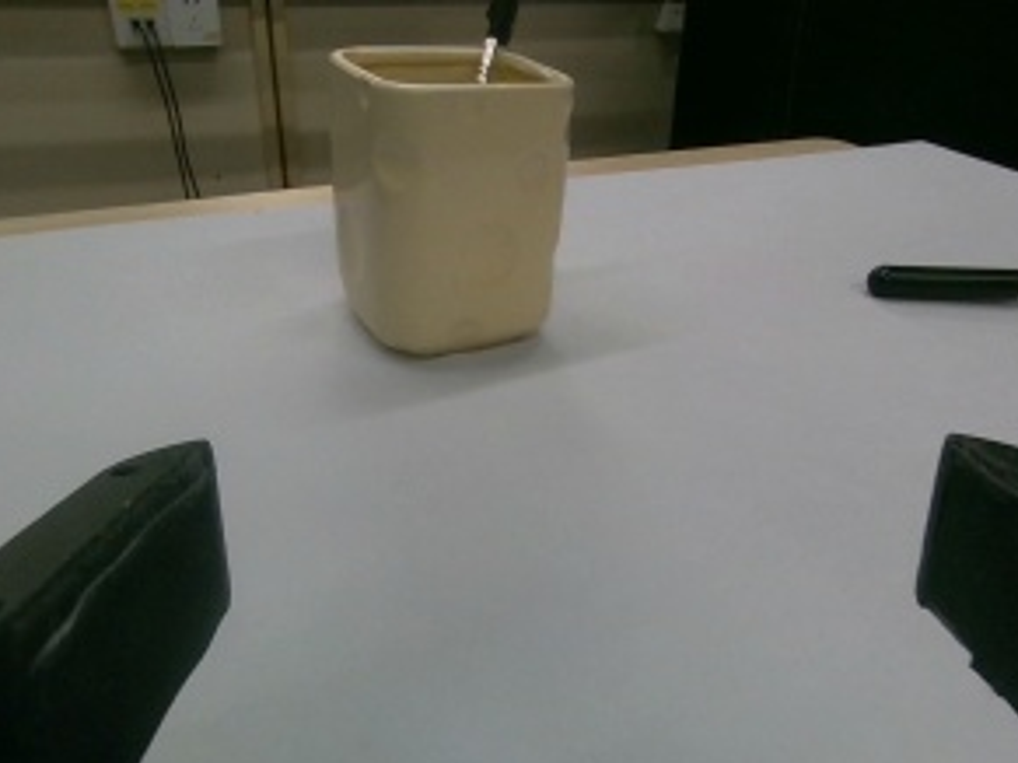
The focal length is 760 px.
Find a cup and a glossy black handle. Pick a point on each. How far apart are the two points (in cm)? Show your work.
Cup: at (449, 141), depth ≈ 26.9 cm
Glossy black handle: at (897, 281), depth ≈ 39.7 cm
Gap in the image plane ≈ 22.9 cm
Depth gap = 39.7 − 26.9 = 12.8 cm
Straight-line distance = √(gap in the image plane² + depth gap²) = √(22.9² + 12.8²) = 26.2 cm
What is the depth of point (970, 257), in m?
0.460
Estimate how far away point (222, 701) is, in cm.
18.5
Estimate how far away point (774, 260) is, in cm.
44.1
